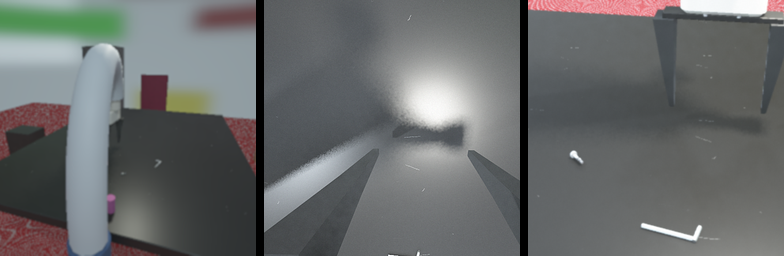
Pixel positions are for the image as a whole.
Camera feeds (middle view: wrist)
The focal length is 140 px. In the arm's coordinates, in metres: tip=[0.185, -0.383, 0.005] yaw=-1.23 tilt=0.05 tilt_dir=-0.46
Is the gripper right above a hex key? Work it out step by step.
Hex key: pixel (393, 255)
Where the gripper would land: (421, 144)
Offset right in the image: about -0.039 m
Offset up in the image: about -0.194 m
Image right, in the arm's axes = (cos(yaw), sin(yaw)) = (cos(-1.23), sin(-1.23)) = (0.334, -0.942)
Image up, in the arm's axes = (-sin(yaw), cos(yaw)) = (0.942, 0.334)
Move = offset right * image right + offset up * image up = -0.039 * (0.334, -0.942) + (-0.194) * (0.942, 0.334) = (-0.196, -0.028) m
Goal = tip + move = (0.185, -0.383) + (-0.196, -0.028) = (-0.011, -0.411) m
Distance to move = sqrt((-0.196)^2 + (-0.028)^2) = 0.198 m
Lined up (within 0.02 m)? 0.198 >= 0.02, so no
